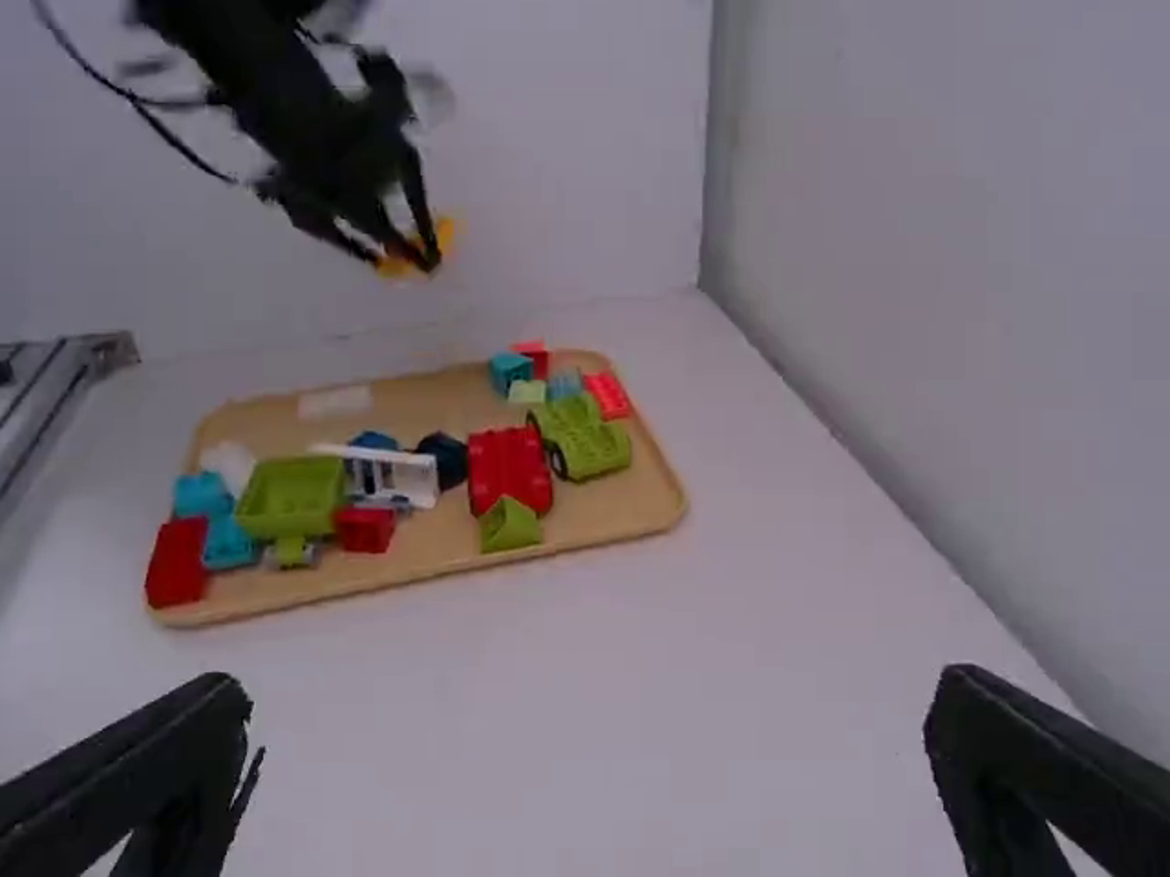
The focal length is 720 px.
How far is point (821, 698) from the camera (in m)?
0.409
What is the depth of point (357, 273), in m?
0.757
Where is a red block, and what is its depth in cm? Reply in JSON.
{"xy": [176, 561], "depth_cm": 47.9}
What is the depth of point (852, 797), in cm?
36.2
